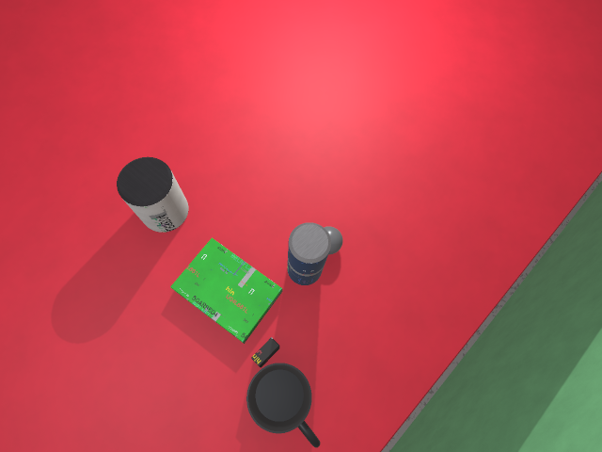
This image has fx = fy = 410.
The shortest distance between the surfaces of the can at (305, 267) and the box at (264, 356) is 4 in.
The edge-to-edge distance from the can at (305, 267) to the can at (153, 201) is 7 in.
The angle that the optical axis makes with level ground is 69°.
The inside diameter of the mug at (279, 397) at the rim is 3 in.
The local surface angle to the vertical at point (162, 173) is 89°.
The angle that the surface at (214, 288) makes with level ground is 0°.
